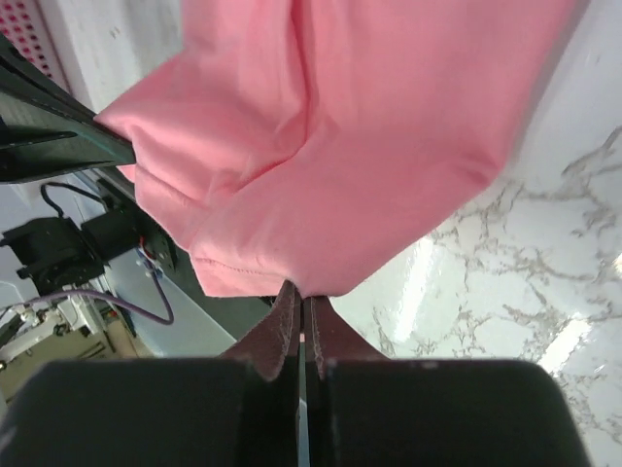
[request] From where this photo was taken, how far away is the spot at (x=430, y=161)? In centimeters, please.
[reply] 17.1
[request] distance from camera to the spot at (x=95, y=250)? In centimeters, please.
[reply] 48.1
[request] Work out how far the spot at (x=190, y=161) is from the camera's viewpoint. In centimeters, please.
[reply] 21.8
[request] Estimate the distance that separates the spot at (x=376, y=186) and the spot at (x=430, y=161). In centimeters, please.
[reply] 2.6
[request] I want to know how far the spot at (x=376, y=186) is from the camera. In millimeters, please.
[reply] 173
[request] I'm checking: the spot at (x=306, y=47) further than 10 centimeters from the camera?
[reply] Yes
